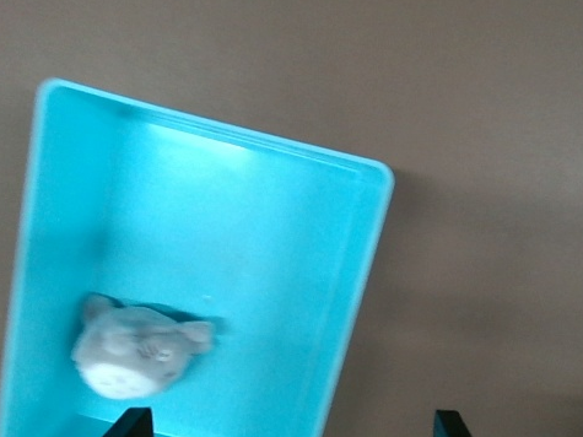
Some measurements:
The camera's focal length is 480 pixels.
Moving the blue container at (238, 226) toward the plush toy at (135, 349): up or down, as seen in the picture?
Down

Which lateral direction should the plush toy at (135, 349) be displaced in so that it is horizontally centred in the frame, the camera remaining stationary?
Right

In relation to the plush toy at (135, 349), is the blue container at (238, 226) right or left in the image?
Right

Is the plush toy at (135, 349) too big across to fit between gripper fingers set to 5 centimetres?
Yes

